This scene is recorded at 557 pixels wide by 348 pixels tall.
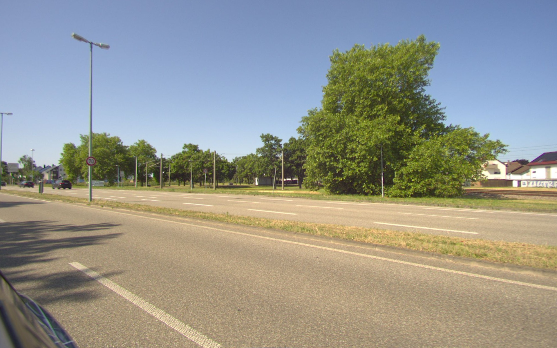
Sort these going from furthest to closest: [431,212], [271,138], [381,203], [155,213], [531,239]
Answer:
[271,138] > [381,203] > [431,212] > [155,213] > [531,239]

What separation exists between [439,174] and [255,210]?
18.3 m

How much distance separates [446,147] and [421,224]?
76.9 feet

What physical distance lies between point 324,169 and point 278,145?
1437 inches

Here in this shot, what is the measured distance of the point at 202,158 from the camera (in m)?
64.2

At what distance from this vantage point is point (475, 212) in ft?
47.5

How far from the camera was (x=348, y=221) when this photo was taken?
1104 centimetres

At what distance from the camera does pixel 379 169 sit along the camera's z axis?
2569 centimetres

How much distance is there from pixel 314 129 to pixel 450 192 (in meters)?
12.9

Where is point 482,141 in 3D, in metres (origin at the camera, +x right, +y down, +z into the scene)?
(20.68, -3.04, 28.72)

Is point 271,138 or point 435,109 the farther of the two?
point 271,138

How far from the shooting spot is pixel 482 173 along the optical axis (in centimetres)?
2819

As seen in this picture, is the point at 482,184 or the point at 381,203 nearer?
the point at 381,203

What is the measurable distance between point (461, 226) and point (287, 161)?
187 ft

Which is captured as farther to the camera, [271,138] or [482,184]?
[271,138]

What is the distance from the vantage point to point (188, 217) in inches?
403

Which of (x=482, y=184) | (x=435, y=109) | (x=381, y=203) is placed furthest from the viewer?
(x=435, y=109)

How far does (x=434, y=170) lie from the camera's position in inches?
970

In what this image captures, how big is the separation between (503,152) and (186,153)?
63.4 meters

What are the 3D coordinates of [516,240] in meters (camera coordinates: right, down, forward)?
(6.16, 1.67, 7.36)

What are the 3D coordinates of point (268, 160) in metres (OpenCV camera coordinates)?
(-1.38, -2.84, 66.27)

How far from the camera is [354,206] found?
18683 millimetres

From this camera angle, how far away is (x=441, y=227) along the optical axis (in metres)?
9.32
